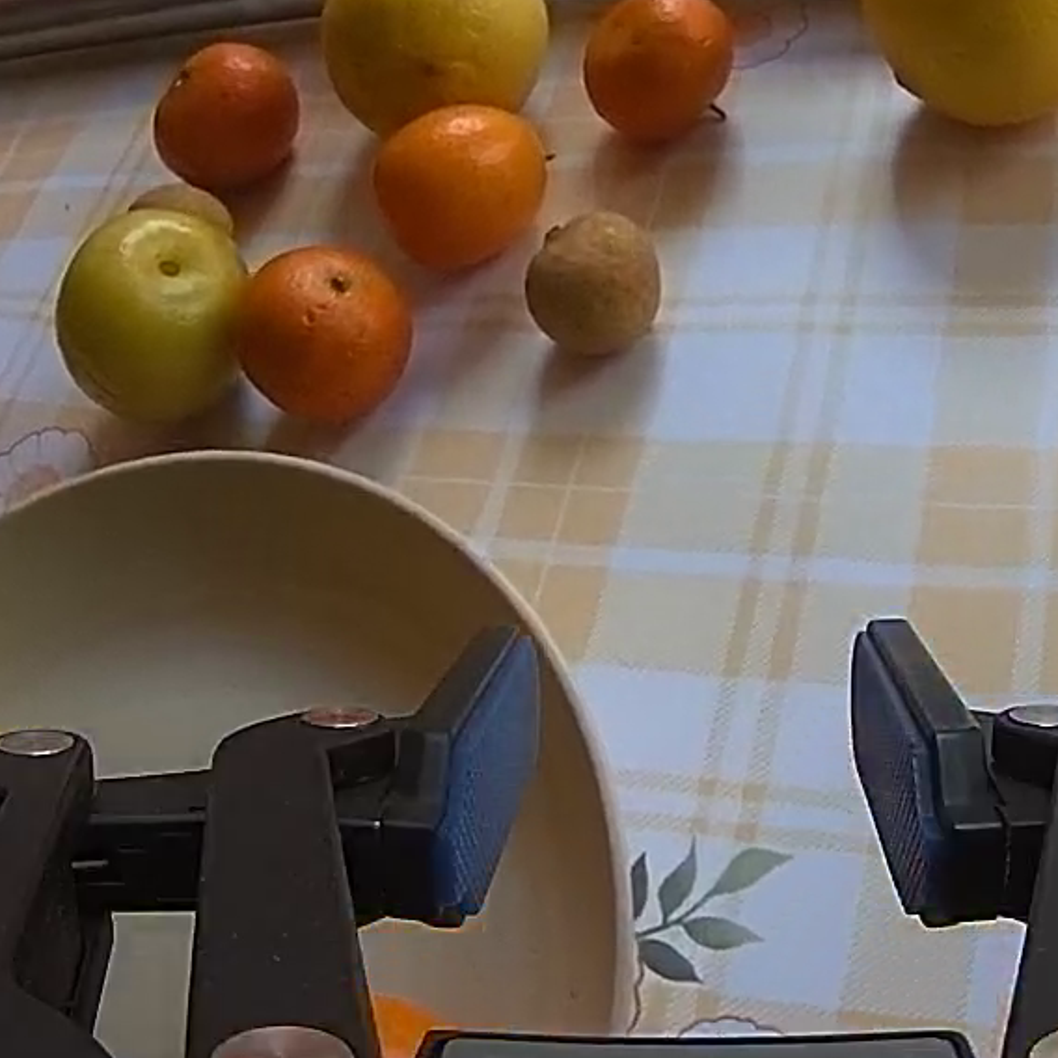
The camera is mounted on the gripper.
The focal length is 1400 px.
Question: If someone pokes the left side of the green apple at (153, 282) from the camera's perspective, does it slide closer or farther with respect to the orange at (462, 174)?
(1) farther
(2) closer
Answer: 2

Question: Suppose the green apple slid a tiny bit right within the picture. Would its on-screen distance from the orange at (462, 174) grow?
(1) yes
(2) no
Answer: 2

